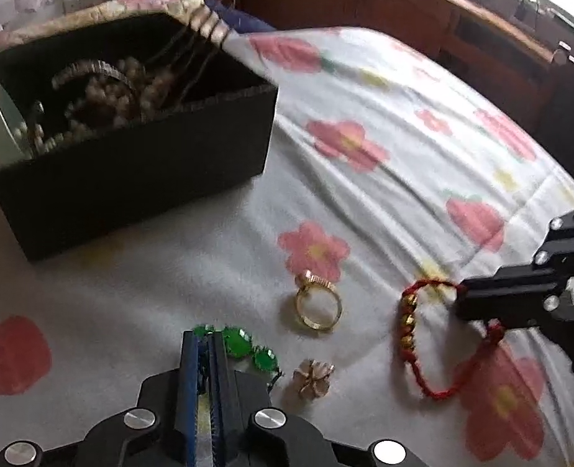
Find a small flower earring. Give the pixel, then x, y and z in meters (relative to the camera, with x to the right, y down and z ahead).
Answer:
(313, 377), at (0.011, 0.052, 0.134)

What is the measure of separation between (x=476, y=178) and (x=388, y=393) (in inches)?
7.30

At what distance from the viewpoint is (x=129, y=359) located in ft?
0.42

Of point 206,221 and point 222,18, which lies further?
point 222,18

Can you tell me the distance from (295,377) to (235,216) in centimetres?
8.3

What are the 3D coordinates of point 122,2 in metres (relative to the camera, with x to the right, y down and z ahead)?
(-0.503, -0.788, 1.022)

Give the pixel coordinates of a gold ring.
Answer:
(319, 308)

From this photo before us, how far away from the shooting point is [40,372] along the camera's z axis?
11.5cm

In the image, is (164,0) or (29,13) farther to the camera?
(29,13)

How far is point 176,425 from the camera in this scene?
0.07 m

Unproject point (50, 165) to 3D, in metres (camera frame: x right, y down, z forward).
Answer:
(-0.082, -0.025, 0.115)

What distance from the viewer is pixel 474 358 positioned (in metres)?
0.16

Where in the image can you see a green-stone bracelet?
[241, 346]

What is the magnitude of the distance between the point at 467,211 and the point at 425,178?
3.5cm

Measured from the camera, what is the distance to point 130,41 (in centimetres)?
20.9

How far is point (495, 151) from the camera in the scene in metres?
0.30

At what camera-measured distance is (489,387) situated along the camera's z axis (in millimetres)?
155

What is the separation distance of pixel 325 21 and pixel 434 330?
1.58 meters

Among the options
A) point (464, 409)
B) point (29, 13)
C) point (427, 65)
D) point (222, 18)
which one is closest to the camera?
point (464, 409)

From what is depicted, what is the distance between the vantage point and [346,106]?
10.94 inches

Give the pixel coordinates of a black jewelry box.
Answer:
(142, 174)
